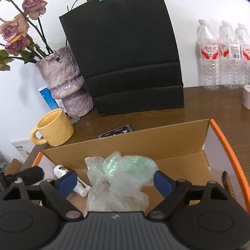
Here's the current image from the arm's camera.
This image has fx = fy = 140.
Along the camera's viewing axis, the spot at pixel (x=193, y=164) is 22cm out.
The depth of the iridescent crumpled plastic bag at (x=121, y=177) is 19cm.
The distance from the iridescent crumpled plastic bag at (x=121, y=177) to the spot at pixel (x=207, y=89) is 39cm.
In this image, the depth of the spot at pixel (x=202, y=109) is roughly 33cm.
